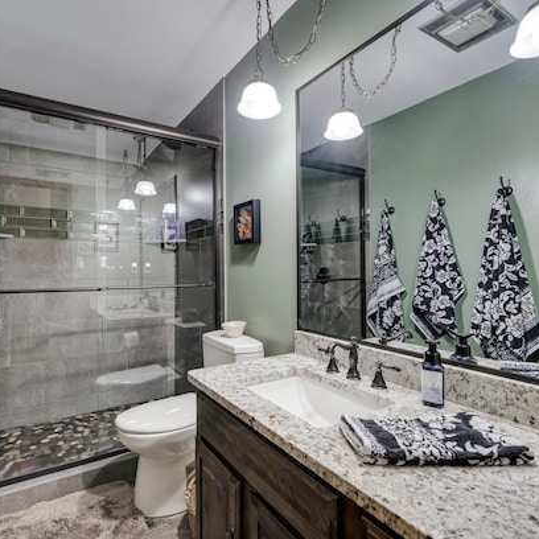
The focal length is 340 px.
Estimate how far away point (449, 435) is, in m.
0.697
